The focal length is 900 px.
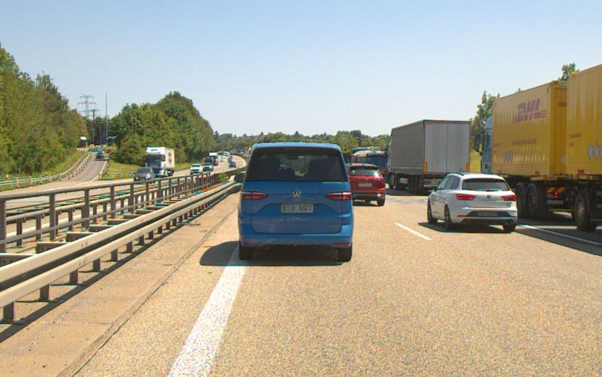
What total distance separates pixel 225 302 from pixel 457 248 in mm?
8357

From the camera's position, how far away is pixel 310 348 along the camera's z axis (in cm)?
783

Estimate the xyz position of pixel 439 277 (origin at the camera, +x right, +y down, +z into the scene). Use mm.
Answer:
(1977, 1204, 12917)

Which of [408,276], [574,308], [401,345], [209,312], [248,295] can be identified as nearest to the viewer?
[401,345]

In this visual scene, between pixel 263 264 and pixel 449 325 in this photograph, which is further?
pixel 263 264

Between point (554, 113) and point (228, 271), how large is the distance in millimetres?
15378

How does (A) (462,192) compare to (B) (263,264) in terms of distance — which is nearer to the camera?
(B) (263,264)

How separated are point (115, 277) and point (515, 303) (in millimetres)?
5110

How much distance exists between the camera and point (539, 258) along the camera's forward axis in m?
15.7

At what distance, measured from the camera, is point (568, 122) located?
85.3ft

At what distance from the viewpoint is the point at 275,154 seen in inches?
550

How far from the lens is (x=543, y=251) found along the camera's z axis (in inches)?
672

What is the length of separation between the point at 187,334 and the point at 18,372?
2.10m

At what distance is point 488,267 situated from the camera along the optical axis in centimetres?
1447

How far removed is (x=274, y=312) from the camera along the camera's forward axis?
32.1 feet

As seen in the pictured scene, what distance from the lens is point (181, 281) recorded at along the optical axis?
12.2 m

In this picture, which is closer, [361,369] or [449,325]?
[361,369]

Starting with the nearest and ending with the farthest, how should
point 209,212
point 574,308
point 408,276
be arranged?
point 574,308, point 408,276, point 209,212

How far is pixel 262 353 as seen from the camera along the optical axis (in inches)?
301

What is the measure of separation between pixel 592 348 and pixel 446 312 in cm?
213

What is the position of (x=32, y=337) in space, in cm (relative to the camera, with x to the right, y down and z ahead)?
(-232, 122, 781)

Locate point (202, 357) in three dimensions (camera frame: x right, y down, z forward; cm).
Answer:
(-80, 132, 742)

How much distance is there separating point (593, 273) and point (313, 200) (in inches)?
173
